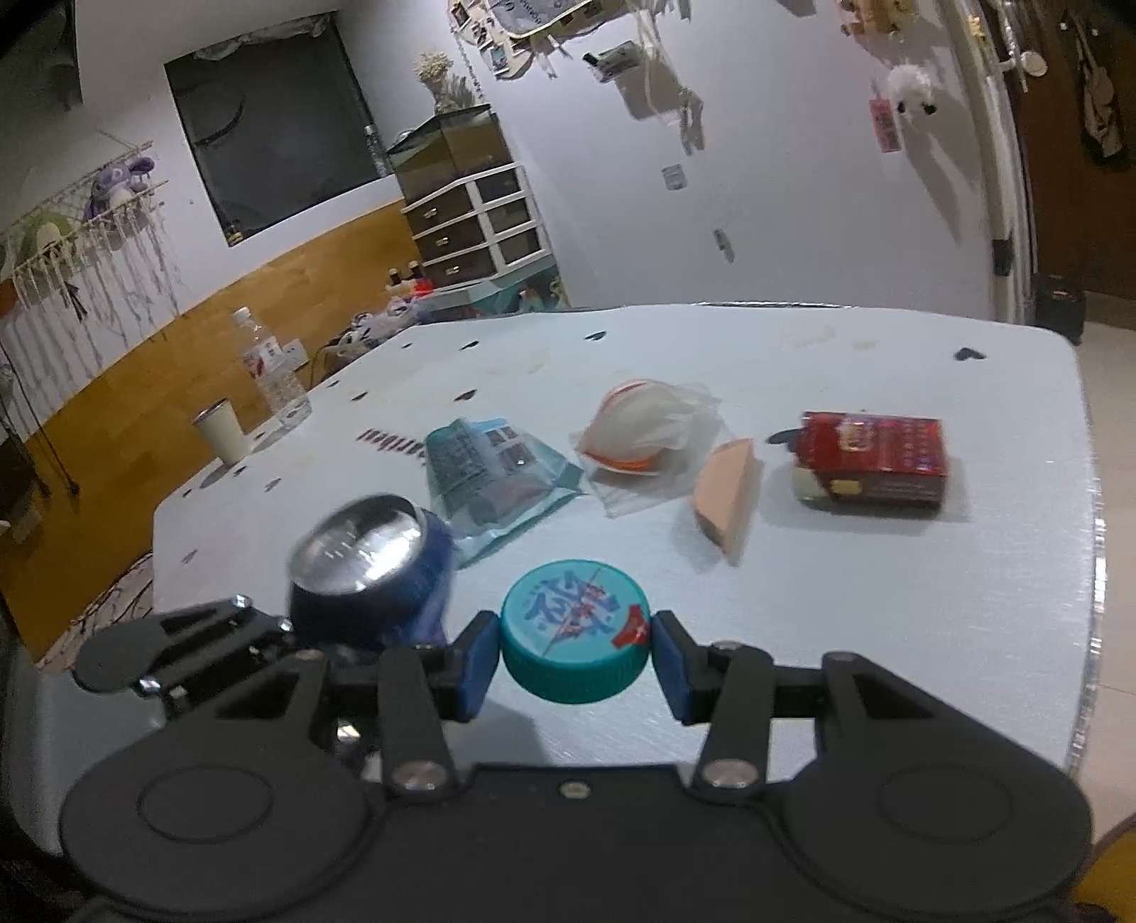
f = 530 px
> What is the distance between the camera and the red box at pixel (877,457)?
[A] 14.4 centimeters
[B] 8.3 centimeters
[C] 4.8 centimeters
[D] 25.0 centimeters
D
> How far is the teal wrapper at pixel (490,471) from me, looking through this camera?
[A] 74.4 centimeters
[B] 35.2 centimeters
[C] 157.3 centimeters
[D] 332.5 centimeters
B
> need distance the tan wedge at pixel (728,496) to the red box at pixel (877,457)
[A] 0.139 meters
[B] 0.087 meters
B
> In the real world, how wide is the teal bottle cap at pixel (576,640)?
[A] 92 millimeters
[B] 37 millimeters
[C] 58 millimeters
B
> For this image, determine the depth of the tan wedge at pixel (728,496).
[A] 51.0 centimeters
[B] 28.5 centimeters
B
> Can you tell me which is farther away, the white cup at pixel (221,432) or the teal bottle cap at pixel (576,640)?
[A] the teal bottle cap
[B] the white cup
B
